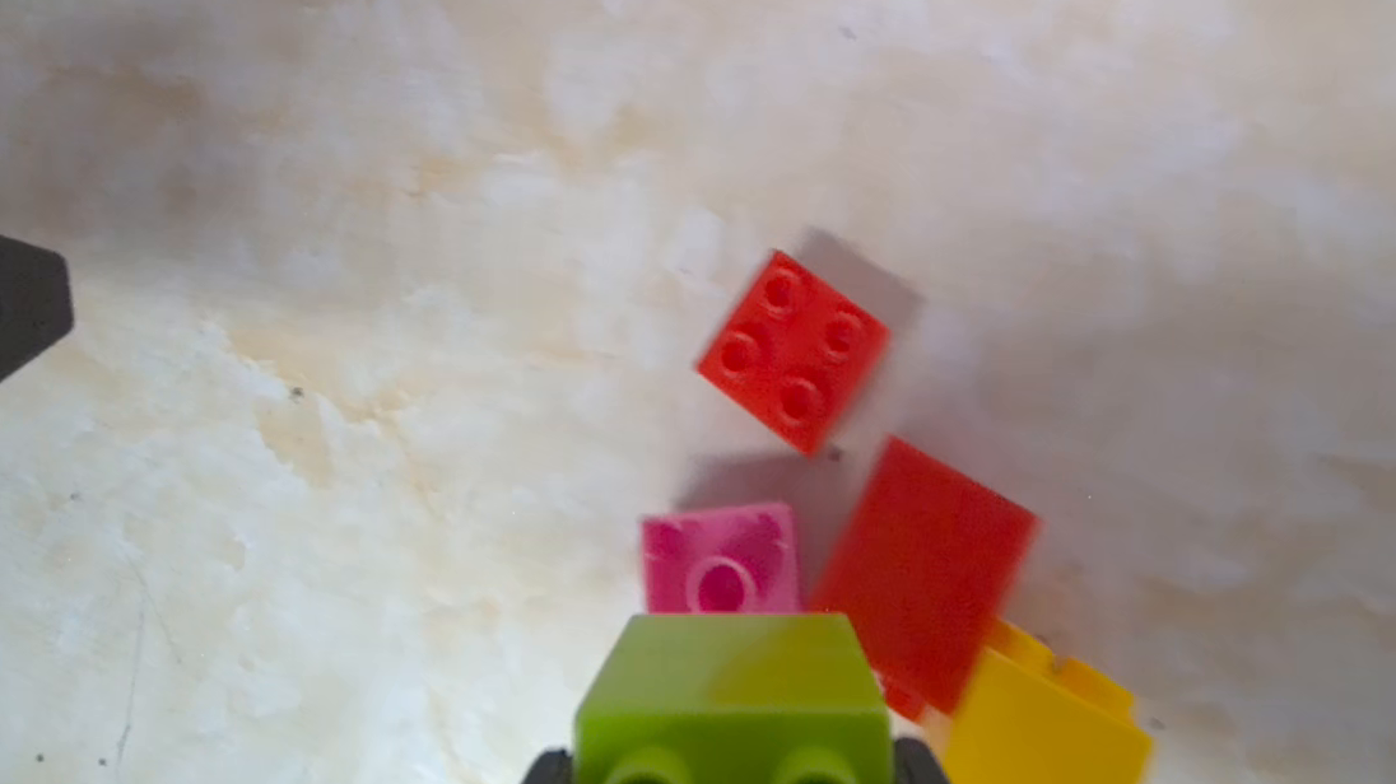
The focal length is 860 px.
The real-world width of the small red lego brick @ (x=796, y=348) is close to 3.1 centimeters.
Between the yellow brick @ (x=1042, y=750) and the small red lego brick @ (x=796, y=348), the object deeper in the scene is the small red lego brick.
